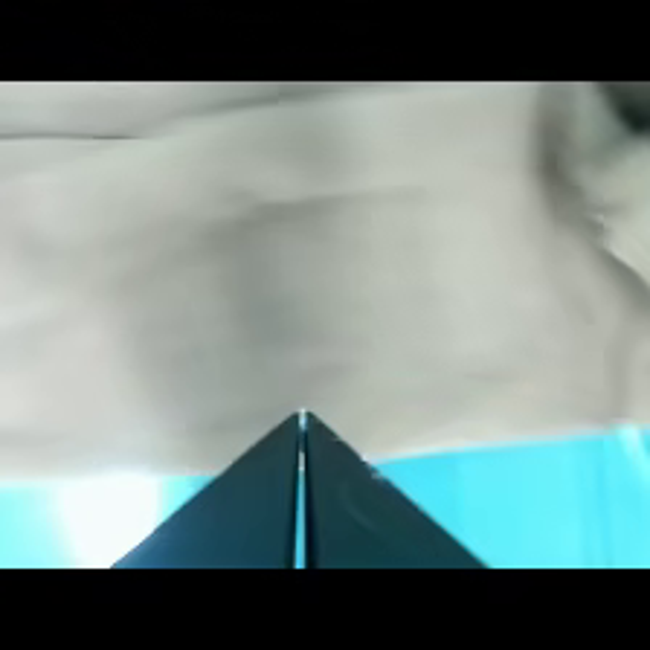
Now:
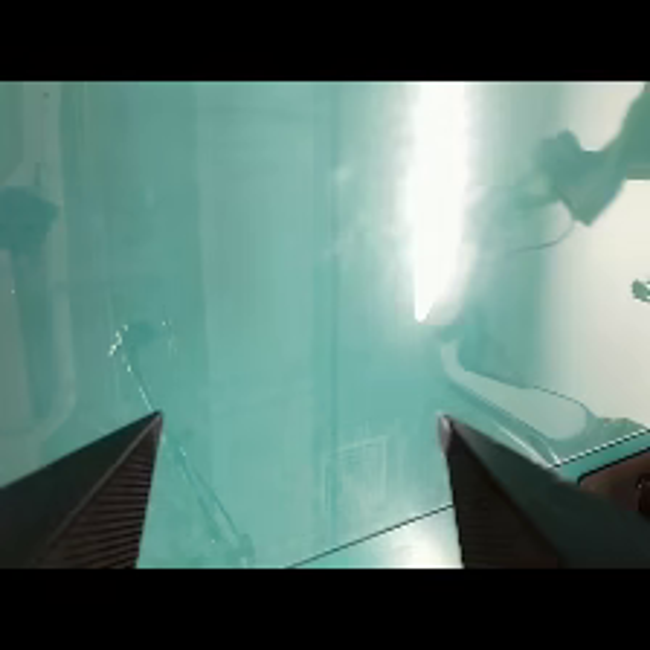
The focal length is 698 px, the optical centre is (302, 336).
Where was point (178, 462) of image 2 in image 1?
out of view
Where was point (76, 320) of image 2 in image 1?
out of view
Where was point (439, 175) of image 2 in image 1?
out of view
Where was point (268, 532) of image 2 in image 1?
out of view
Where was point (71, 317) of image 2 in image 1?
out of view
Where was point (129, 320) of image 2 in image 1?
out of view
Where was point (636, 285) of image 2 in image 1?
out of view
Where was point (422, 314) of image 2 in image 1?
out of view
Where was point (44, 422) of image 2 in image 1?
out of view
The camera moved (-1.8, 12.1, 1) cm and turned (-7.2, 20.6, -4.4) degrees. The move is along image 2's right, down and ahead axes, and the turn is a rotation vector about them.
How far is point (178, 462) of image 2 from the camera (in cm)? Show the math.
Same point in image 1: out of view, so can't triangulate
Depth ~ 36.9 cm
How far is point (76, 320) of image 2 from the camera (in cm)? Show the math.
Same point in image 1: out of view, so can't triangulate
Depth ~ 32.6 cm
